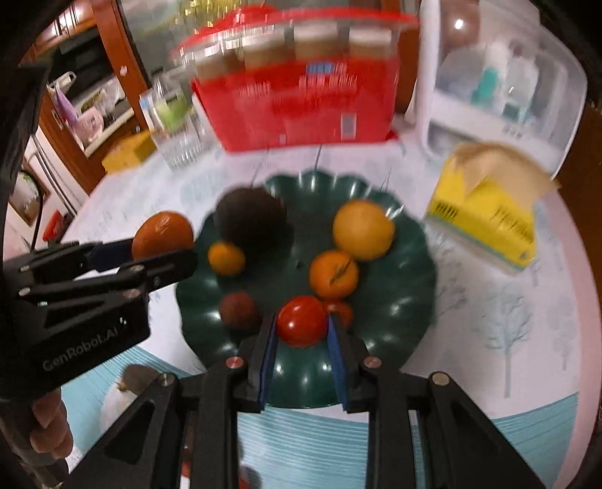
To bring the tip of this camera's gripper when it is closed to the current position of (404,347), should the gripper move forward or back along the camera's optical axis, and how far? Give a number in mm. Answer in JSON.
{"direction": "forward", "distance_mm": 22}

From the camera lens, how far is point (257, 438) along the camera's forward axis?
0.146 meters

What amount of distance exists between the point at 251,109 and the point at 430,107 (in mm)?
241

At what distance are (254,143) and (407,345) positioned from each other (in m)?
0.342

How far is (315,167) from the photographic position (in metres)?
0.303

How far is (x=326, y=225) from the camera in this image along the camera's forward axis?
9.28 inches

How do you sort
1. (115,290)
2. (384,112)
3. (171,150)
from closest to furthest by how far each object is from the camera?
1. (115,290)
2. (384,112)
3. (171,150)

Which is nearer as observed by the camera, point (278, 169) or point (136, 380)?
point (136, 380)

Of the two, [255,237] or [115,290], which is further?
[255,237]

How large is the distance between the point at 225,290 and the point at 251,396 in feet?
0.529

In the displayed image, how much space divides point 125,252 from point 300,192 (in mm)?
191

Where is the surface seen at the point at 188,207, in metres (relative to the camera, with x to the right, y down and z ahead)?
(-0.164, -0.075, 0.299)

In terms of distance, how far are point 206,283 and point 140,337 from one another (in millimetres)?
152

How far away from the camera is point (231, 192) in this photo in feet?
0.678

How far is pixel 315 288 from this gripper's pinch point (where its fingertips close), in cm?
5.5

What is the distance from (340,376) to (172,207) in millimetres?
337

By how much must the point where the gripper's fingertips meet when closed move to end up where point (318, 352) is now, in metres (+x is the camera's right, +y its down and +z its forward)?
(0.012, 0.040, 0.046)

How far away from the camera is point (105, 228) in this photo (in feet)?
1.055

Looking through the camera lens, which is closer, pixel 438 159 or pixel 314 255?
pixel 314 255

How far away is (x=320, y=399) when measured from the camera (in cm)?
14.0

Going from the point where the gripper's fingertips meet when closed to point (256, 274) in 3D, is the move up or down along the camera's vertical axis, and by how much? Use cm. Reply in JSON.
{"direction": "up", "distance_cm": 2.1}

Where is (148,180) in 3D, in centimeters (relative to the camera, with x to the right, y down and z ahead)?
(-31.0, -15.9, 37.0)

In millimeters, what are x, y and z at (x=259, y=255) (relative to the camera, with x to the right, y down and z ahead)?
(-43, -4, 231)

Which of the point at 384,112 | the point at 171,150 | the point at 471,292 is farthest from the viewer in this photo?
the point at 171,150

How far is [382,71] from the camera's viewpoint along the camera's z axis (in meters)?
0.204

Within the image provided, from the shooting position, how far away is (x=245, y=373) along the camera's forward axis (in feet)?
0.249

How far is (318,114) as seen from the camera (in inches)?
10.78
